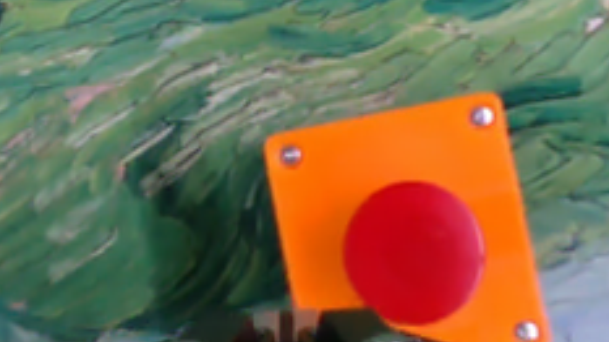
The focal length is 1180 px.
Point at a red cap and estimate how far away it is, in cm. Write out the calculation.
Position in the image: (416, 257)
Edge pixels: (363, 202), (463, 302)
Size in pixels = √((463 − 363)² + (302 − 202)²) = 141 px
Real size ≈ 3.8 cm
Distance from the camera = focal length × real size ÷ size in pixels = 1180 × 3.8 ÷ 141 = 31.8 cm
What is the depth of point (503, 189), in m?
0.349
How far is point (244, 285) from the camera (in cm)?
41.3
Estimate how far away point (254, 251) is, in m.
0.413
